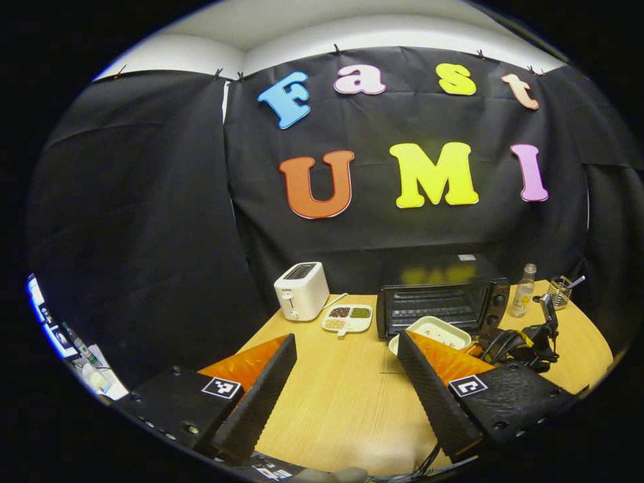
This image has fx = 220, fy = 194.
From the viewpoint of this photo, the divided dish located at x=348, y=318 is 60 cm away.
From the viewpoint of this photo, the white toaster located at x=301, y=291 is 60 cm away.
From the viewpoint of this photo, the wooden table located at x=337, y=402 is 31 cm away.
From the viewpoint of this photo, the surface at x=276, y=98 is 72 cm away.
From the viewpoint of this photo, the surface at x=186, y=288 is 64 cm away.
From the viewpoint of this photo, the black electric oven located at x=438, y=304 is 53 cm away.
